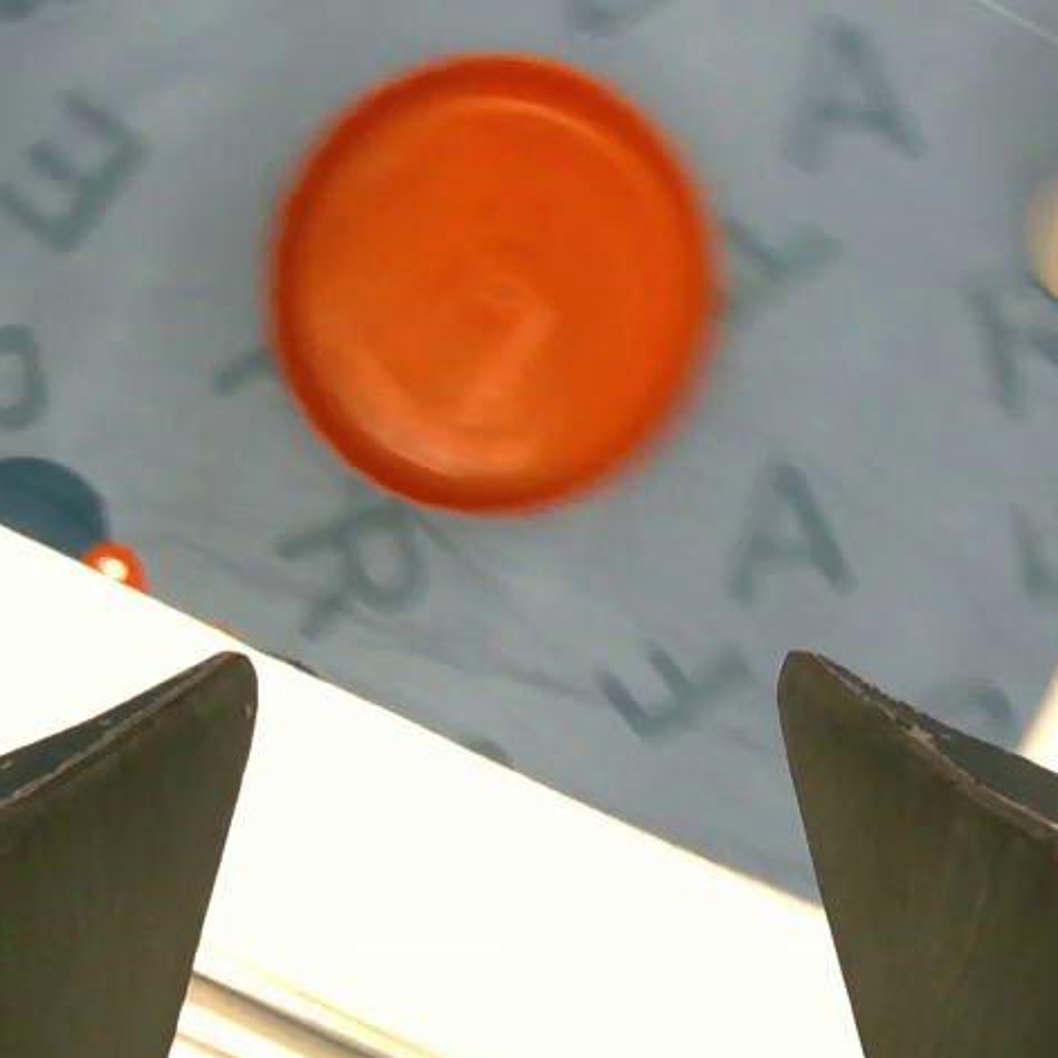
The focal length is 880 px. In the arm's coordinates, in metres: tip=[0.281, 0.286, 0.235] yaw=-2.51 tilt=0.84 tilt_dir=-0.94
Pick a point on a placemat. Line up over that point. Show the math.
Placemat: pixel (874, 564)
Going straight down, the gripper lands at: (516, 580)
Offset right in the image ~ 0.150 m
Offset up in the image ~ 0.008 m
Image right, in the arm's axes = (cos(yaw), sin(yaw)) = (cos(-2.51), sin(-2.51)) = (-0.807, -0.590)
Image up, in the arm's axes = (-sin(yaw), cos(yaw)) = (0.590, -0.807)
Move = offset right * image right + offset up * image up = 0.150 * (-0.807, -0.590) + 0.008 * (0.590, -0.807) = (-0.116, -0.095) m
Goal = tip + move = (0.281, 0.286) + (-0.116, -0.095) = (0.165, 0.191) m
Length of the move = sqrt((-0.116)**2 + (-0.095)**2) = 0.150 m
Lined up to begin with (within 0.02 m)? 0.150 >= 0.02, so no
